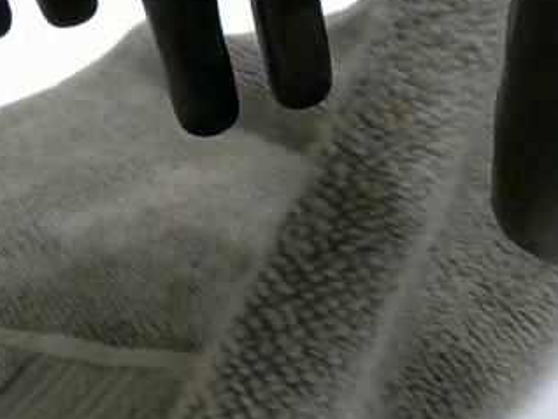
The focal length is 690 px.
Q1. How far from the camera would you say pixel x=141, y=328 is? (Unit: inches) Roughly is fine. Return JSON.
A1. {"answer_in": 7}

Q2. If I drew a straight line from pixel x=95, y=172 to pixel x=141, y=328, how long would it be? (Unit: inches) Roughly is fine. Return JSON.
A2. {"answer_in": 4}

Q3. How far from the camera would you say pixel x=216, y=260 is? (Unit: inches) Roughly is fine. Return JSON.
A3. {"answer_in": 8}

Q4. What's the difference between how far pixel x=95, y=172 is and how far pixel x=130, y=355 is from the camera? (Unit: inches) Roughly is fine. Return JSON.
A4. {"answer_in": 3}

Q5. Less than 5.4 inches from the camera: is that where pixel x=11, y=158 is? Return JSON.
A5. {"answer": false}

